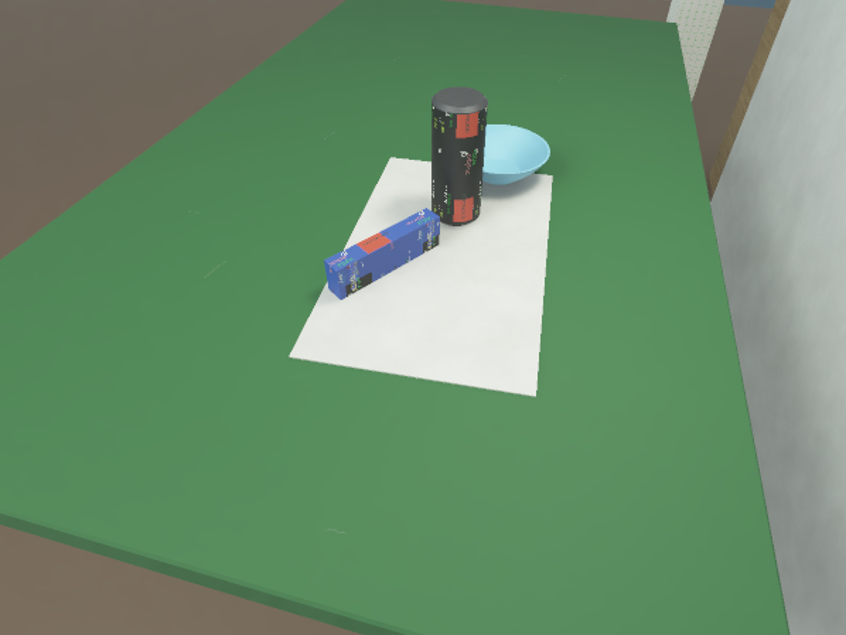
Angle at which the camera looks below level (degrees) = 46
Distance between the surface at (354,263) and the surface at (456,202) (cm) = 13.3
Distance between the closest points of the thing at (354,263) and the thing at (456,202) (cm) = 2.4
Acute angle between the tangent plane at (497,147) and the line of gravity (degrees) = 47
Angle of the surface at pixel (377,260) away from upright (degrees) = 0
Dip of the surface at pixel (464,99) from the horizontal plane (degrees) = 1
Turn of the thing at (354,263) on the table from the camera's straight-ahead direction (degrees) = 49
